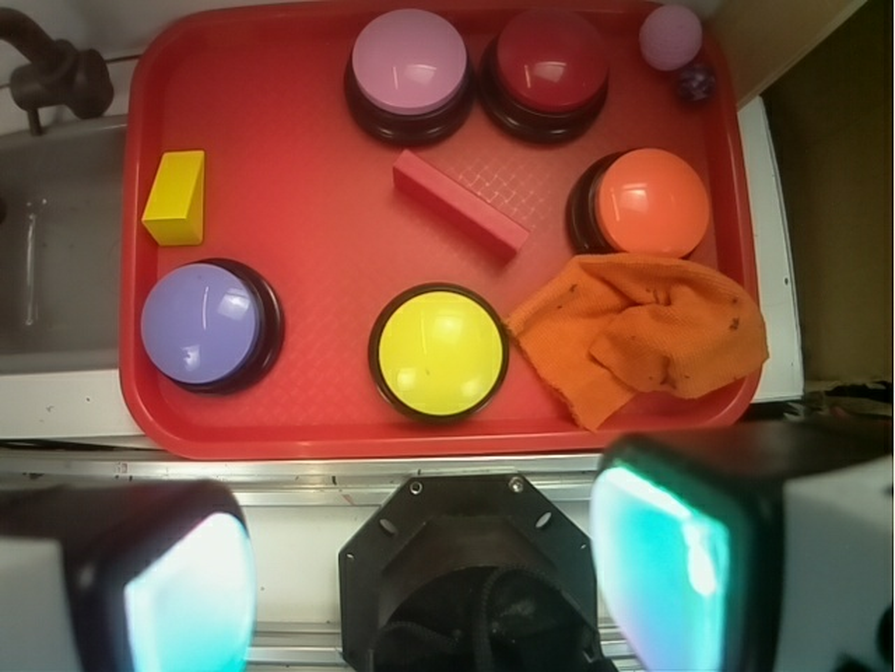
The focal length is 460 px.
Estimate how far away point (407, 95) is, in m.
0.28
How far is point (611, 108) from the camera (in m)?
0.32
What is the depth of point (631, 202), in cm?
28.4
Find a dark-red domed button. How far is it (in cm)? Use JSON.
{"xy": [548, 63], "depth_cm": 28.5}
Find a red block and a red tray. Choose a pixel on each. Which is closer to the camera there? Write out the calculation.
Red block: pixel (460, 205), depth ≈ 28.2 cm
Red tray: pixel (294, 154), depth ≈ 31.5 cm
Depths: 28.2 < 31.5
Closer: red block
